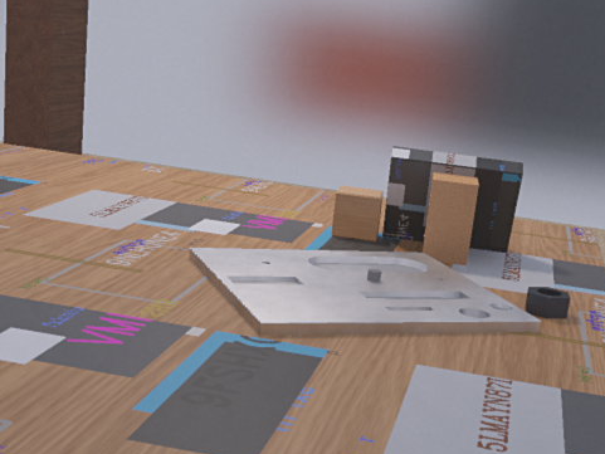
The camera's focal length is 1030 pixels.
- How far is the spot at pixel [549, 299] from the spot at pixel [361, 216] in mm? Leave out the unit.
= 254
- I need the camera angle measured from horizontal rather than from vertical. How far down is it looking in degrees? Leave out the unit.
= 12
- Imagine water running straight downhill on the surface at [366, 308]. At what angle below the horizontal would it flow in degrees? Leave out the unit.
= 0
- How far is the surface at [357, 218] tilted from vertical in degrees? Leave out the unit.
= 0
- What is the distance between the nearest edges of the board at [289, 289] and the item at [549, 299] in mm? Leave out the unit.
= 16
